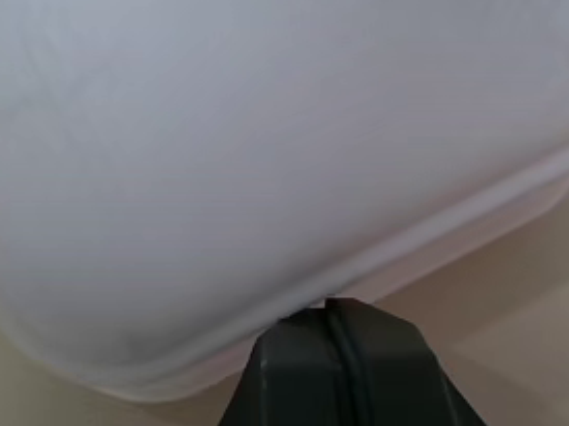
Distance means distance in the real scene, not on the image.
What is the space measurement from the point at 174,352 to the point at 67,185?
0.069 feet

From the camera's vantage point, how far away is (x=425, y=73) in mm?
93

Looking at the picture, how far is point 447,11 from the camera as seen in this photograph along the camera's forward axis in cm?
9.5

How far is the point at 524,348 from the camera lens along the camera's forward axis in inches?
4.34

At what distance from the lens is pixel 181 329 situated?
83 millimetres

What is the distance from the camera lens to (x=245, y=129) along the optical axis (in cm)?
8.9

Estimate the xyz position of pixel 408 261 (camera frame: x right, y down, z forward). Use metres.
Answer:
(0.015, 0.006, 0.100)

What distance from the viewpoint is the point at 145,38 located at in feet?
0.305

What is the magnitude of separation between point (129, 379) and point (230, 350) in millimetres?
11

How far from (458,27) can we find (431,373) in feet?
0.140

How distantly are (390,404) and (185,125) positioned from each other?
3.9 cm

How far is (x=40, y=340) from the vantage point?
8.3 centimetres

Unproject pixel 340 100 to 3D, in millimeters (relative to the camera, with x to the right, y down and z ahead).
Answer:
(6, -12, 91)

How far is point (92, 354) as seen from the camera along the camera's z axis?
83mm

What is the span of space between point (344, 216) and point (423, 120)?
14 mm

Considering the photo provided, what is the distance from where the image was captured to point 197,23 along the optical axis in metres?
0.094

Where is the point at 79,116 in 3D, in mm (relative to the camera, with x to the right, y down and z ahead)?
(-22, -10, 89)
